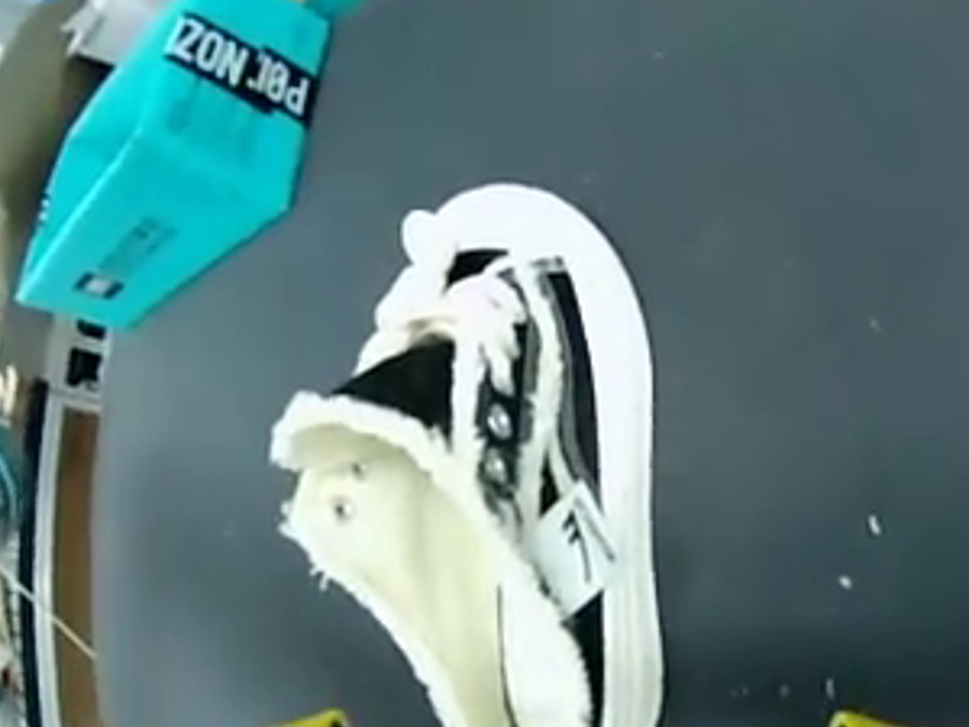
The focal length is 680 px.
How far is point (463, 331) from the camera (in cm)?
22.5
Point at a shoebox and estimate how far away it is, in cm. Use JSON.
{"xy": [182, 156], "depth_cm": 38.2}
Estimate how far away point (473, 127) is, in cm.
37.0
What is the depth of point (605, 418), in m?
0.255
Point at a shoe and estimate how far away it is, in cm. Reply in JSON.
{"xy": [476, 473], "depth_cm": 19.4}
